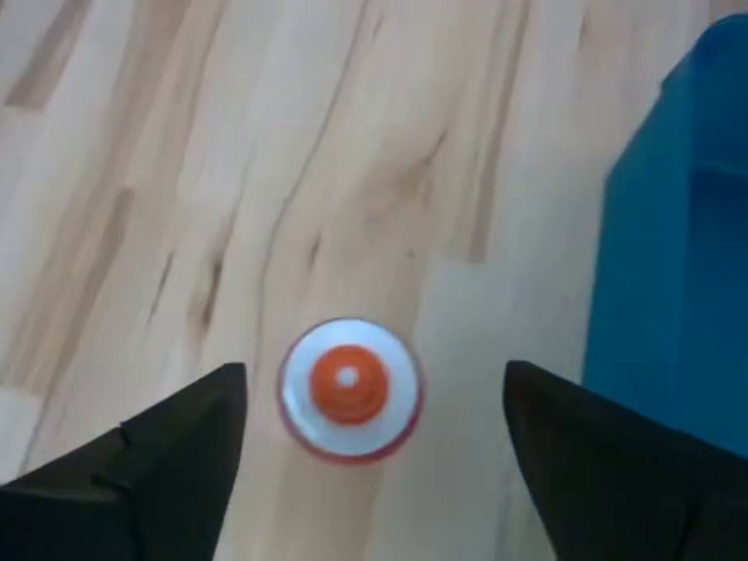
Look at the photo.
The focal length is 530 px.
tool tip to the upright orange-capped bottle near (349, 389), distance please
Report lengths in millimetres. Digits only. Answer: 14
